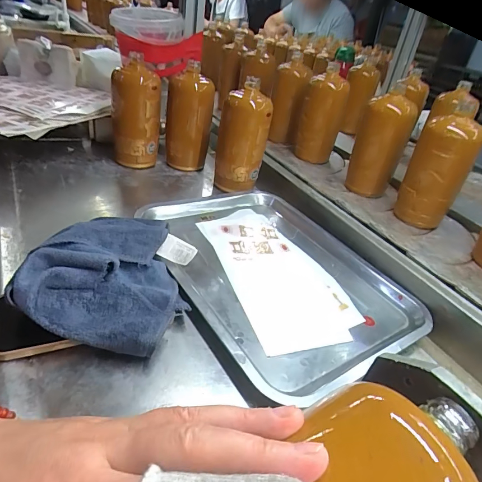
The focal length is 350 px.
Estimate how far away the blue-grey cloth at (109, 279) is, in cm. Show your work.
Edges: (3, 302), (186, 303)
Real span: about 18.9 cm
Span in pixels = sqrt((186 - 3)^2 + (303 - 302)^2) = 183 px
Depth = focal length * real span / span in pixels = 350 * 18.9 / 183 = 36.1 cm
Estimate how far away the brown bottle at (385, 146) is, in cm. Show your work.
Edges: (404, 82), (355, 194)
Real span: about 22.4 cm
Span in pixels = sqrt((404 - 355)^2 + (194 - 82)^2) = 122 px
Depth = focal length * real span / span in pixels = 350 * 22.4 / 122 = 64.3 cm
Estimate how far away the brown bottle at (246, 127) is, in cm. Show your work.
Edges: (253, 76), (230, 192)
Real span: about 20.6 cm
Span in pixels = sqrt((253 - 230)^2 + (192 - 76)^2) = 118 px
Depth = focal length * real span / span in pixels = 350 * 20.6 / 118 = 61.1 cm
